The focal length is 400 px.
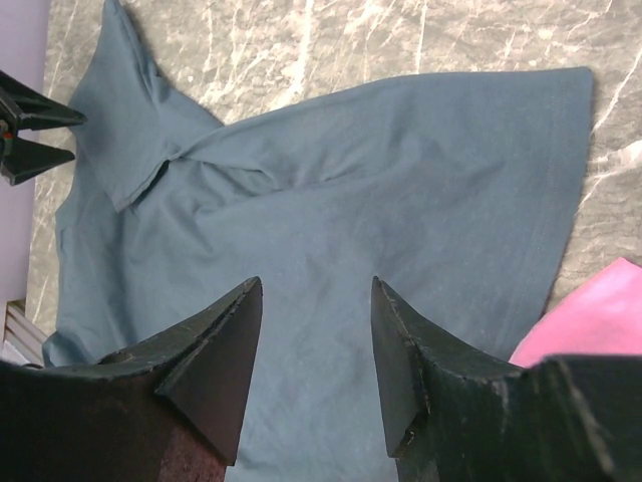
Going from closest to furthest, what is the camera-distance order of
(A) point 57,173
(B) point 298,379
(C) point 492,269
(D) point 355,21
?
(C) point 492,269 < (D) point 355,21 < (B) point 298,379 < (A) point 57,173

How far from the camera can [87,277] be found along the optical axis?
0.559 m

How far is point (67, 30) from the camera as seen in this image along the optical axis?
54.8 centimetres

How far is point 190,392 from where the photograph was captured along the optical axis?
76 mm

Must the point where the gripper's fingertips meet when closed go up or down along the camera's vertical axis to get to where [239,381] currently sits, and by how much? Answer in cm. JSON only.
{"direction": "down", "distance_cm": 2.3}

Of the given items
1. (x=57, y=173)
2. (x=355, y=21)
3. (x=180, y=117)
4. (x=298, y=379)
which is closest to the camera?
(x=355, y=21)

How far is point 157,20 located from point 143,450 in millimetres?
512

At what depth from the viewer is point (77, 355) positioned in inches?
22.73

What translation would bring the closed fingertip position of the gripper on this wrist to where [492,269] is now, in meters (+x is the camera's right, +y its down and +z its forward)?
(0.124, 0.004, 0.136)

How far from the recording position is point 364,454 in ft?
1.139

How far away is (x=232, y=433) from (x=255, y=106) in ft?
1.106

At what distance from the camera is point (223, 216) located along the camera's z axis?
1.367 feet

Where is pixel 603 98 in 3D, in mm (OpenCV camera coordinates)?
(173, -88, 246)

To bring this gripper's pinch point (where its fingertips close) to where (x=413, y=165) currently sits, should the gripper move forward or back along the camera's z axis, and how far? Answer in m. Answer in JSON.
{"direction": "forward", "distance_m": 0.161}

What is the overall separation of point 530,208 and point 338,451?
0.268 m

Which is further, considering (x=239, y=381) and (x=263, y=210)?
(x=263, y=210)

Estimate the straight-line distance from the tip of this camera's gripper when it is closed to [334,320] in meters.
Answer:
0.213

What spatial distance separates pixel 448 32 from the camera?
11.46 inches

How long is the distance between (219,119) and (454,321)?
30.5 cm

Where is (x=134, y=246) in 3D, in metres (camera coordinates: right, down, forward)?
(-0.245, 0.009, 0.497)

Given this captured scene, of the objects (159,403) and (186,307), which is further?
(186,307)

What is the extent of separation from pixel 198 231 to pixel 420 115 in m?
0.268

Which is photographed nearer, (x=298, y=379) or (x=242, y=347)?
(x=242, y=347)

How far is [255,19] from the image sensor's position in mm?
381

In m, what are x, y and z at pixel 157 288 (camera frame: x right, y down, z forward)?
(-0.208, 0.060, 0.479)

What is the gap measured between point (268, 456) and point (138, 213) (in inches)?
12.63

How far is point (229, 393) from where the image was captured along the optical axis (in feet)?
0.339
